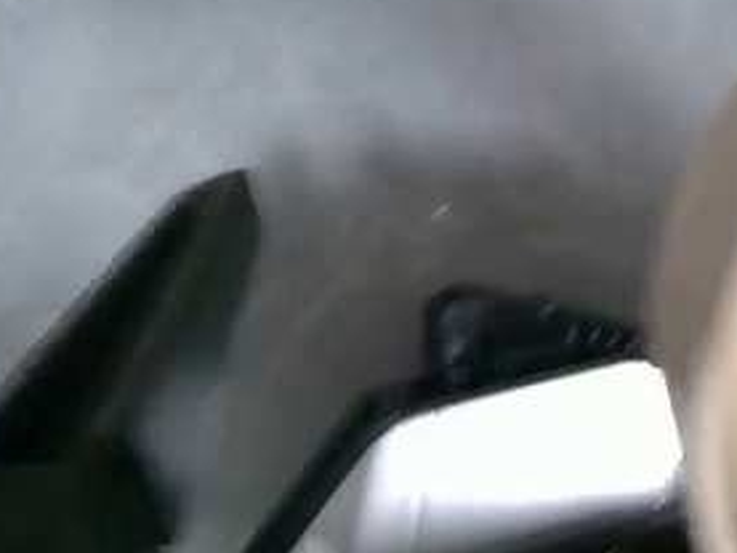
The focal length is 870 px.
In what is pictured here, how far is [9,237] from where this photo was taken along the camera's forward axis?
2.156 ft

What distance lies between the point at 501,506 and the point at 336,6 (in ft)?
1.244

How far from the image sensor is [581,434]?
0.452 m

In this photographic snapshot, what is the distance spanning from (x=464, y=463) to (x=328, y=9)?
357mm

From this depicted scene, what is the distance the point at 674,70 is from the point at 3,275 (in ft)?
1.727

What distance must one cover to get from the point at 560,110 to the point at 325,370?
0.275m

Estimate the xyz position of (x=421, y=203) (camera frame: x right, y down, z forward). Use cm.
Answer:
(4.3, -5.7, 67.5)

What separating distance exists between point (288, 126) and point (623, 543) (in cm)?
37.5

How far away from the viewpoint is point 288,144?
2.159 ft

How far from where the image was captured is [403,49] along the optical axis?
2.131ft

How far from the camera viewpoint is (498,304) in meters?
0.471

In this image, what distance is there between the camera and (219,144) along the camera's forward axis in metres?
0.653

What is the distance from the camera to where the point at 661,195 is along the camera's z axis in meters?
0.691

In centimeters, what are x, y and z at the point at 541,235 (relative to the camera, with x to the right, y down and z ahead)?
(14.0, -3.4, 68.7)

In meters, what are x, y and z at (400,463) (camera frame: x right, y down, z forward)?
(0.018, 0.095, 0.451)

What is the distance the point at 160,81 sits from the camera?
2.104ft

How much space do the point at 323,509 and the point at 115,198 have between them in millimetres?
304

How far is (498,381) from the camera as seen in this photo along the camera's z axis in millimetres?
457
